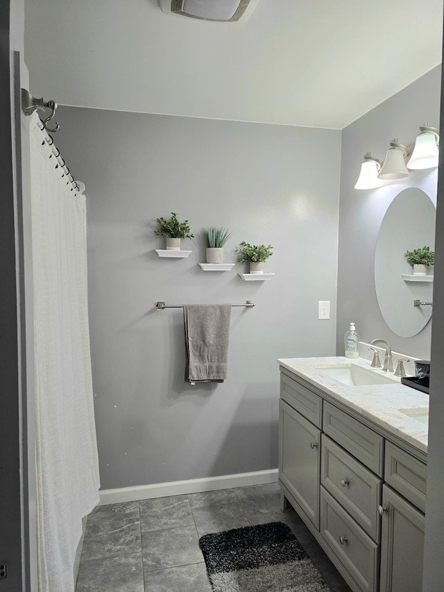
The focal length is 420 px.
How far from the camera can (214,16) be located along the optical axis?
1.54m

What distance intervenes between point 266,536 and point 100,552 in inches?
34.0

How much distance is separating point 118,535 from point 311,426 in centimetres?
122

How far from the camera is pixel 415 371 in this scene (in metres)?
2.07

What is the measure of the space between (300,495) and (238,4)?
7.28 ft

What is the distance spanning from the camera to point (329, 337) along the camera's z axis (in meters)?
2.91

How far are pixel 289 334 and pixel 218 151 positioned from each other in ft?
4.24

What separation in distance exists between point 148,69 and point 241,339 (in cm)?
164

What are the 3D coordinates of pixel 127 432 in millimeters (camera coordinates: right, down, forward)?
(-585, 851, 2600)

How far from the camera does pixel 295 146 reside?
9.11 ft

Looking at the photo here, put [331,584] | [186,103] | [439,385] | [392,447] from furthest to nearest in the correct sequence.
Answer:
[186,103]
[331,584]
[392,447]
[439,385]

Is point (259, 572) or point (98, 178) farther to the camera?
point (98, 178)

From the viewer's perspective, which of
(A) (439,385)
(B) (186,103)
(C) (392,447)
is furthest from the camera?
(B) (186,103)

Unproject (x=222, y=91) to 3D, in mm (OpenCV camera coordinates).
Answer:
(2, -1106, 2264)

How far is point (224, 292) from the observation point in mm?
2719

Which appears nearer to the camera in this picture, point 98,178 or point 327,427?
point 327,427

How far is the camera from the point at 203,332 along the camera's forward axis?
259 centimetres

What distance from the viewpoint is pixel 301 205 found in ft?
9.24

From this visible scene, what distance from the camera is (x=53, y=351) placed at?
50.5 inches

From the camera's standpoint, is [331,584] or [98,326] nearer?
[331,584]

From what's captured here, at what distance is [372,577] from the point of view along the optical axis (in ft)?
4.95

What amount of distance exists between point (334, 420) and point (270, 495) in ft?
3.75

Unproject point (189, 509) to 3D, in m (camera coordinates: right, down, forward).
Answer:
(-0.20, 1.29, 2.52)
